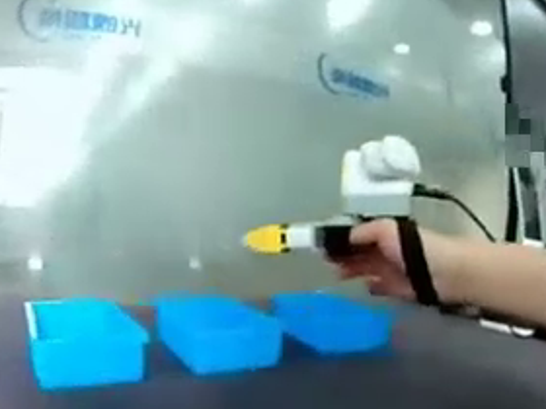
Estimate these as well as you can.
which of the spot at column 225, row 357 and the spot at column 39, row 250 does the camera see from farther away
the spot at column 39, row 250
Quick sanity check: the spot at column 465, row 45 more than 40 in out from the camera? Reply YES or NO.
YES
Which of these two is further from the camera: the spot at column 301, row 283, the spot at column 78, row 219?
the spot at column 301, row 283
Judging from the image, how far is the spot at column 102, row 398 from the spot at column 225, row 357 in inches?
5.7 in
am i right that the spot at column 102, row 398 is further from camera than the spot at column 359, row 24
Reply YES or NO.
NO
What's the distance between the spot at column 78, row 219 and the spot at column 301, row 283 in inches?
19.8 in
